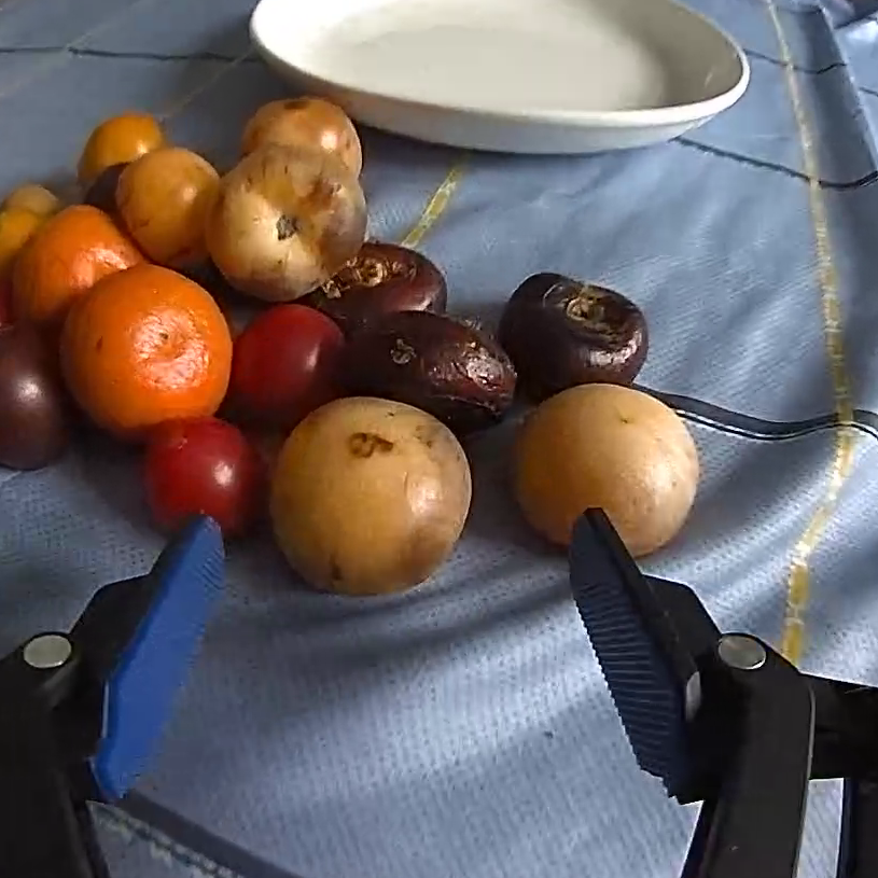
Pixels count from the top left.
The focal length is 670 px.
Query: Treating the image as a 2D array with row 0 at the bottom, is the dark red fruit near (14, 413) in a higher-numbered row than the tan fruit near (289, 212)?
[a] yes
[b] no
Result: b
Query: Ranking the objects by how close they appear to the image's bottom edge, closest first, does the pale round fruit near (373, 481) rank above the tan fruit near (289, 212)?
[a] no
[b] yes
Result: b
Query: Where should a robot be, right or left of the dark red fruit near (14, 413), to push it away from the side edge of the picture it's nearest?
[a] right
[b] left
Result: b
